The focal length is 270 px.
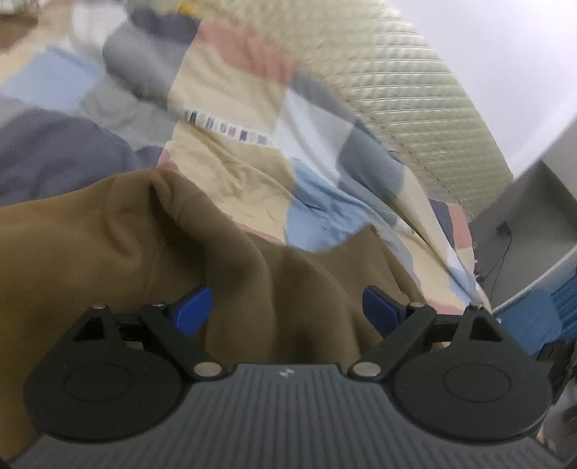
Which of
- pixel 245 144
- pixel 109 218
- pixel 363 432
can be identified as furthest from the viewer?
pixel 245 144

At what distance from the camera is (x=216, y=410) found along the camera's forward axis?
46 mm

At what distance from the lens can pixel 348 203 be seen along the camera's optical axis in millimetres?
505

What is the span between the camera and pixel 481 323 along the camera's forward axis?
0.075 meters

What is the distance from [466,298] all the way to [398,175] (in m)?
0.403

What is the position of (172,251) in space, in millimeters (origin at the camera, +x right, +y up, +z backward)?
(-92, -18, -201)

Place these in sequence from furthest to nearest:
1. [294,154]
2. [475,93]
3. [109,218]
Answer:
[475,93] > [294,154] > [109,218]

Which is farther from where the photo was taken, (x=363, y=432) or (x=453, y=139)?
(x=453, y=139)

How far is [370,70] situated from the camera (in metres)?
0.768

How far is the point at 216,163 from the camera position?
0.382 meters

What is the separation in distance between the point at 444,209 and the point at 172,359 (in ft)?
3.284

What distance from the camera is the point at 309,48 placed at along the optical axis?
2.357 ft

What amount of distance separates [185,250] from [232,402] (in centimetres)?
16.8

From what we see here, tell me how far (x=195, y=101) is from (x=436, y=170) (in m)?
1.003

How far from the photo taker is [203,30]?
43.5 centimetres

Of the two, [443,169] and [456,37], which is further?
[443,169]

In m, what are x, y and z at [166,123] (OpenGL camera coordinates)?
(-0.176, 0.151, -0.341)

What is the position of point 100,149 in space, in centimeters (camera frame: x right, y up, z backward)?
(-19.1, 8.0, -21.8)

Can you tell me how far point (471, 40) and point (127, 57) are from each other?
1.158 m

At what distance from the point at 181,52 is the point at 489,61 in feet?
3.812

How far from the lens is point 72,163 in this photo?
0.629 feet

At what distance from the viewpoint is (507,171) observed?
39.53 inches

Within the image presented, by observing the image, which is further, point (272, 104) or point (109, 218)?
point (272, 104)
